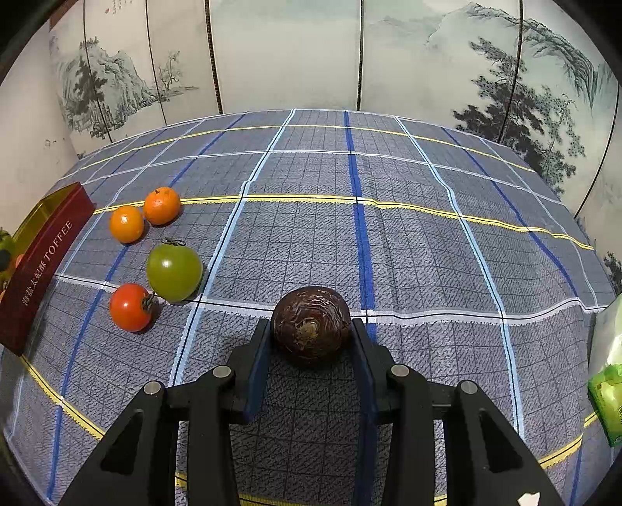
**Question:** A pointer held at the red tomato at (x=130, y=303) should indicate the dark brown round fruit at (x=311, y=317). Which way in the image does it aim horizontally, left or right? Format: JSON
**Answer:** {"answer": "right"}

**Question:** One person says the dark brown round fruit at (x=311, y=317) is left of the red tomato at (x=130, y=303) in the camera view; another says right. Which word did the mistaken person use: left or right? Format: JSON
**Answer:** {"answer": "left"}

